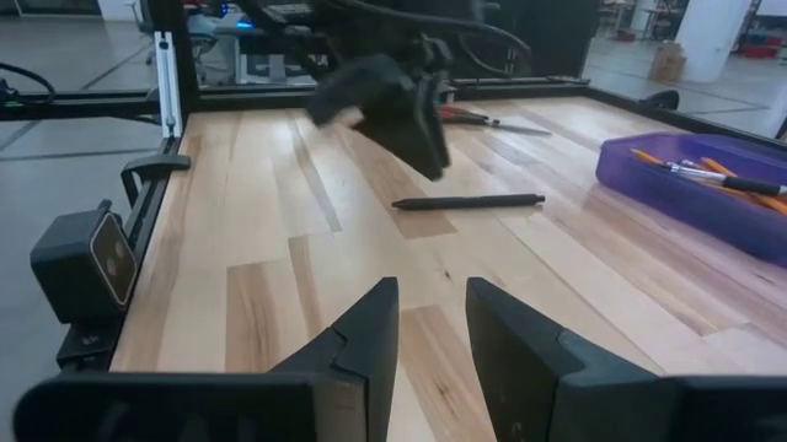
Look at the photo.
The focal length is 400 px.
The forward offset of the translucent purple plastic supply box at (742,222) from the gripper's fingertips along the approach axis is 20.4 centimeters.
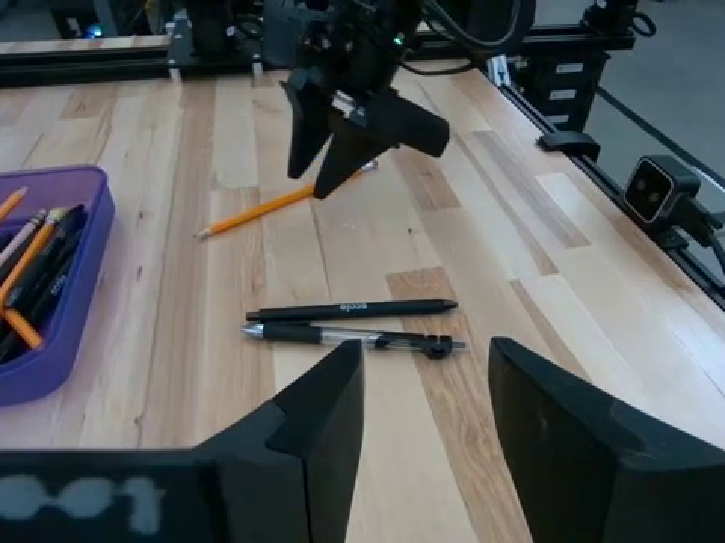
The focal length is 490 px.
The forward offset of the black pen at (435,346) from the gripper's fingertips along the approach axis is 18.2 centimeters.
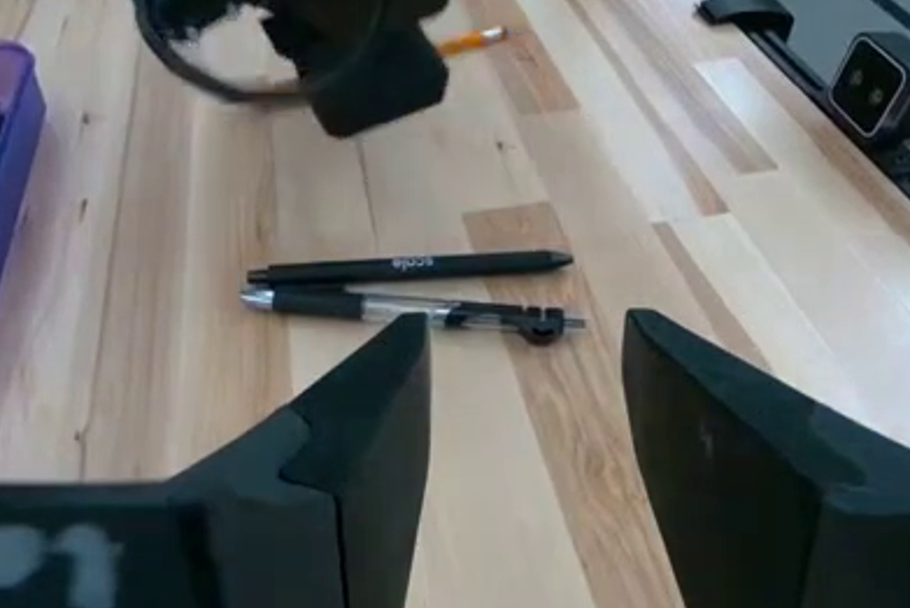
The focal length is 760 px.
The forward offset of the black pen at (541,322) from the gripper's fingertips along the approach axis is 18.3 centimeters.
